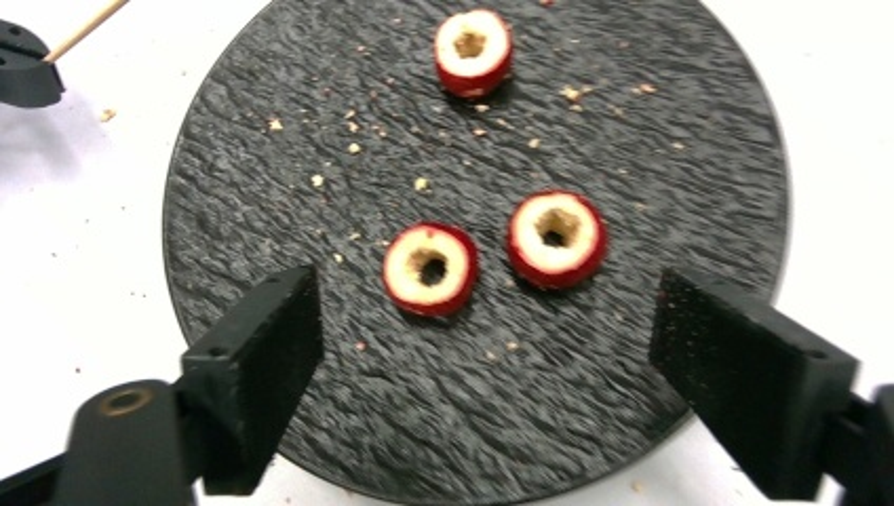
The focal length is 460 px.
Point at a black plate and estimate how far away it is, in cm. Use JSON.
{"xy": [675, 159], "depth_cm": 15.1}
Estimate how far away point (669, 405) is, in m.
0.127
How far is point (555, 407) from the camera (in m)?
0.135
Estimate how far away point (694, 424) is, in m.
0.144
